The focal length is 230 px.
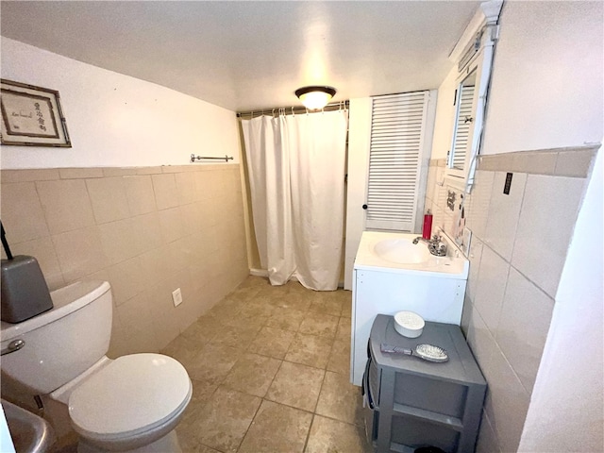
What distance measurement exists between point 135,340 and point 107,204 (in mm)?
913

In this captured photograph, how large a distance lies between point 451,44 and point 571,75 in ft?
2.76

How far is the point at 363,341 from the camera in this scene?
1.32m

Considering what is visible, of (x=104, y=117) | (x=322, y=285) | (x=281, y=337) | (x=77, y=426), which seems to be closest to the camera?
(x=77, y=426)

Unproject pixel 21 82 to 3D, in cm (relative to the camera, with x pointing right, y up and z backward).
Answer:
(-126, 64, -104)

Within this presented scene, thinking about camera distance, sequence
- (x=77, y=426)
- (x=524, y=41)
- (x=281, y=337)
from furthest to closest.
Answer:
(x=281, y=337), (x=77, y=426), (x=524, y=41)

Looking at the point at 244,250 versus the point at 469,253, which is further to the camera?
the point at 244,250

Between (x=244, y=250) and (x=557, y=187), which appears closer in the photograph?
(x=557, y=187)

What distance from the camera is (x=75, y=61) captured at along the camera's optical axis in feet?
3.95

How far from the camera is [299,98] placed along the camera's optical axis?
72.4 inches

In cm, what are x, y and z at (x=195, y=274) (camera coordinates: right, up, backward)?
(-94, -42, -205)

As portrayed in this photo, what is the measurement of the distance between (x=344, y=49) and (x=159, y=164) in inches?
55.7

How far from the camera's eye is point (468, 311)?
3.43 ft

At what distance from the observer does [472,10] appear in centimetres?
88

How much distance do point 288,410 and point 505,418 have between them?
103cm

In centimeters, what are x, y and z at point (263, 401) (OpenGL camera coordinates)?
(-23, -103, -137)

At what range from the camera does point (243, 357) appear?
1.69m

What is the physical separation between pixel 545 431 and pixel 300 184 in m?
2.14

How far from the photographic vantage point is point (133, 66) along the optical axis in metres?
1.32

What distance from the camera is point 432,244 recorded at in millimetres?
1383

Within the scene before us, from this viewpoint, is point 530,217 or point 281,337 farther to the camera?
point 281,337

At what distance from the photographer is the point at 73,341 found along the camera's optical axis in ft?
3.38

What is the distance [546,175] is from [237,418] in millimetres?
1689
